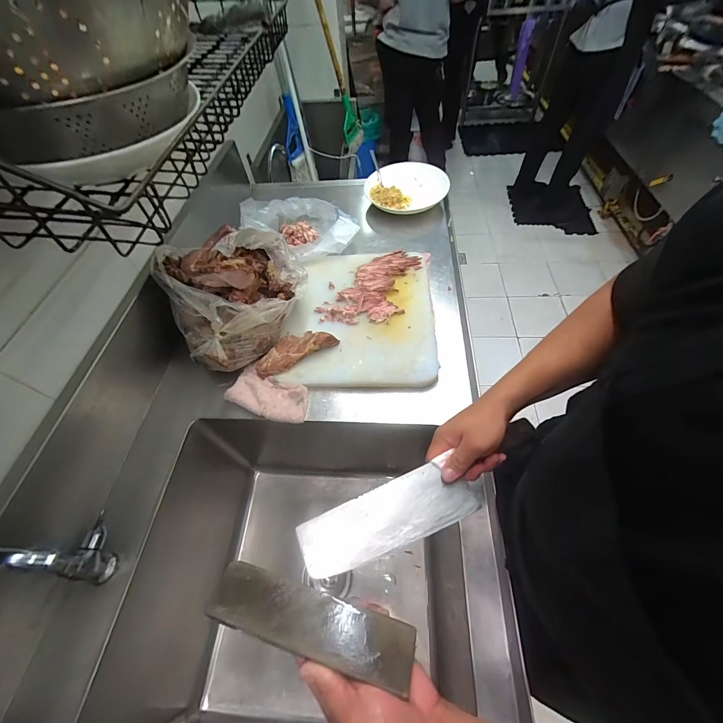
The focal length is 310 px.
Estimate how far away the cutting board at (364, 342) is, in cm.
73.1
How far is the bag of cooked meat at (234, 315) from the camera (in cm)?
68.7
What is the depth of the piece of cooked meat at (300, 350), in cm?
66.5
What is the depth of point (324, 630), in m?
0.291
